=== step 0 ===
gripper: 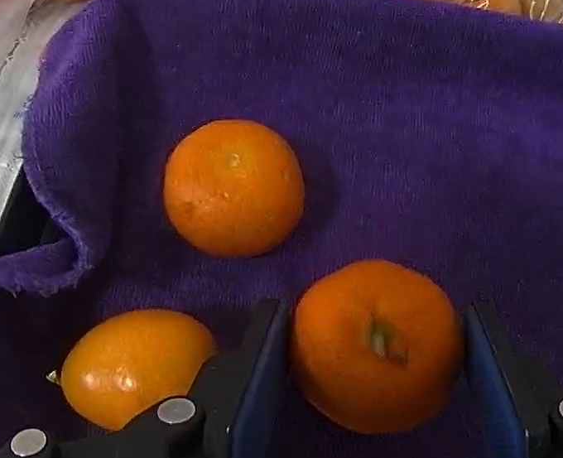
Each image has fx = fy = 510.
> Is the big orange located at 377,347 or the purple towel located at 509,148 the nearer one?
The big orange.
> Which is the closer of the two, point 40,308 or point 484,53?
Point 40,308.
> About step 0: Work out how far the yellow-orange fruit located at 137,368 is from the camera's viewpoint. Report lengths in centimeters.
Approximately 10.7 cm.
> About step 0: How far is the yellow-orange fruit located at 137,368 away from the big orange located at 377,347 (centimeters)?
Approximately 5.2 cm.
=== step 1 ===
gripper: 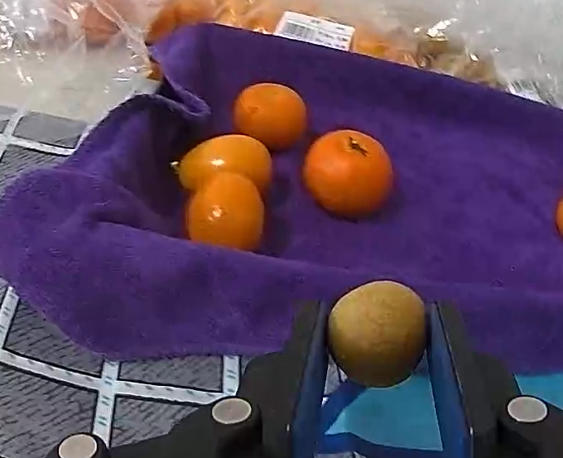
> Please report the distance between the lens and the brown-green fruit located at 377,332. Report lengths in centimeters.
Approximately 10.8 cm.
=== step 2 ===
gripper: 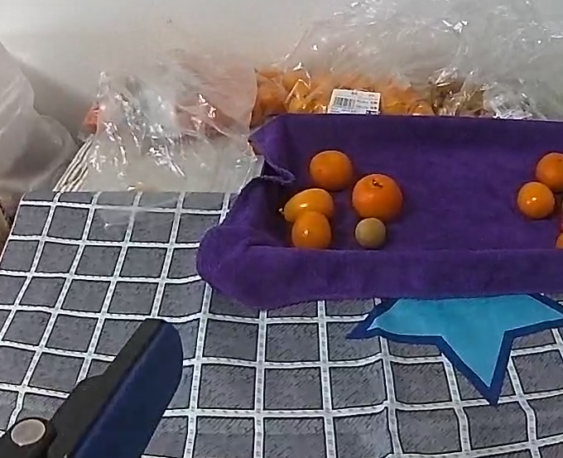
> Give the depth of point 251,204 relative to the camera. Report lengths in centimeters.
Approximately 40.8 cm.
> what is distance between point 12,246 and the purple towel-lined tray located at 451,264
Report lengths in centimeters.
Approximately 38.6 cm.
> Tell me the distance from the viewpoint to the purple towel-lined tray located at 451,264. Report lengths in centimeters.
Approximately 34.8 cm.
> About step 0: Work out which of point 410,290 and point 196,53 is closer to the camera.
Point 410,290.
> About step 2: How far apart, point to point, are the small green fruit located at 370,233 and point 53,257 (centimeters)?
Approximately 27.9 cm.
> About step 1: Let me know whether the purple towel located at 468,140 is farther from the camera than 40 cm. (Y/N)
N.
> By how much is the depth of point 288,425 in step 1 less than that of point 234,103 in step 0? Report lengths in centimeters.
9.6 cm.
